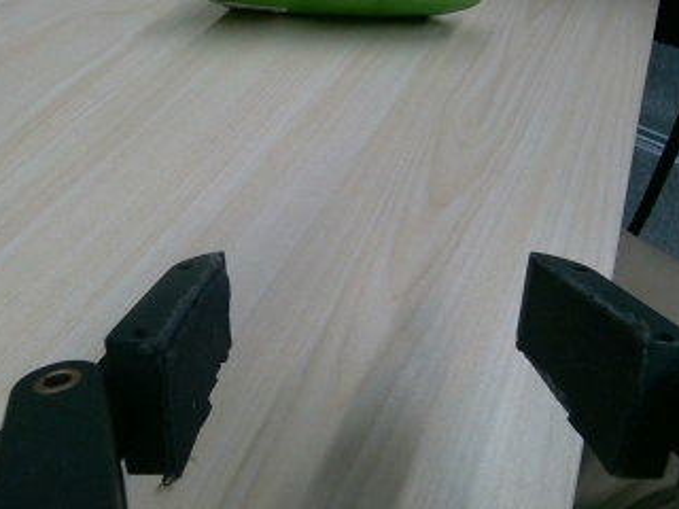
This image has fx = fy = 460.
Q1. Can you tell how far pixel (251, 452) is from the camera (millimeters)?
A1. About 124 millimeters from the camera.

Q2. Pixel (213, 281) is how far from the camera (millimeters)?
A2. Somewhere near 87 millimeters.

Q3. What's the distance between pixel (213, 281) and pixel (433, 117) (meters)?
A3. It comes to 0.149 meters.

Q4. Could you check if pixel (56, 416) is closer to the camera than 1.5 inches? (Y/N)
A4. N

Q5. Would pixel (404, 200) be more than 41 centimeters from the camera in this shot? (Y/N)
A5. N

